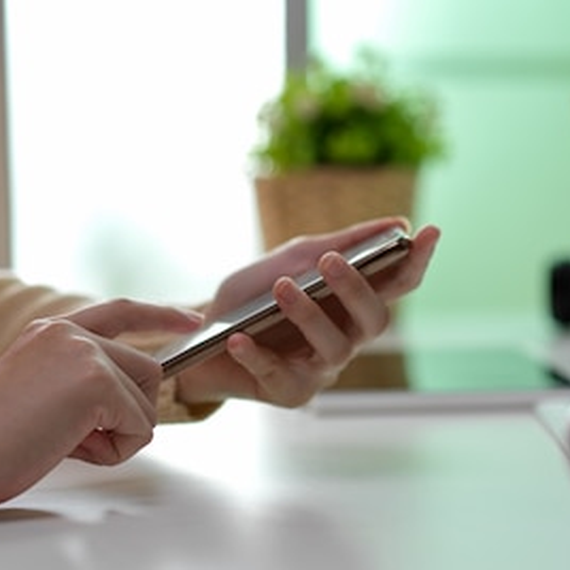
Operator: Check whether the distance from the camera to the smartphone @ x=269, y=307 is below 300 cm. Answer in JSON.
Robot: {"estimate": true}
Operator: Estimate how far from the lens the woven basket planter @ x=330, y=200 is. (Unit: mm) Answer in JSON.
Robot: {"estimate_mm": 2137}
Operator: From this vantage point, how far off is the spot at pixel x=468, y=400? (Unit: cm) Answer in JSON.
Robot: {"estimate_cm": 159.0}
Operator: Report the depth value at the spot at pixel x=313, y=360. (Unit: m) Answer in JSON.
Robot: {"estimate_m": 1.406}
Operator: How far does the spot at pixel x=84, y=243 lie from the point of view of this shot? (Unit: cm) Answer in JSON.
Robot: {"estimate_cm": 254.4}
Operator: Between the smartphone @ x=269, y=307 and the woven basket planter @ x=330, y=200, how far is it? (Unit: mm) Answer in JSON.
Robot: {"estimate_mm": 804}
